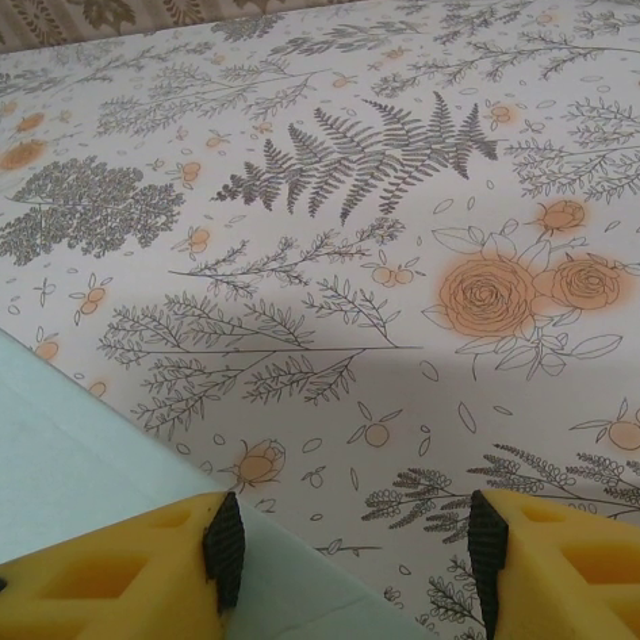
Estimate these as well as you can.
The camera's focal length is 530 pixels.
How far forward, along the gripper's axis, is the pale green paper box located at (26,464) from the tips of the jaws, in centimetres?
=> 2.0 cm
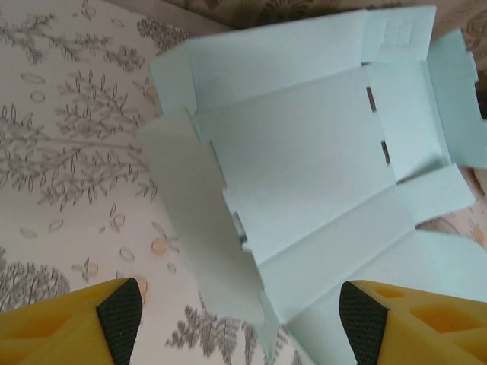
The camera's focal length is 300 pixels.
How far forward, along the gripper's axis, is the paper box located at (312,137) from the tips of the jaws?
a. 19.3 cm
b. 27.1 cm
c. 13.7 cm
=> c. 13.7 cm
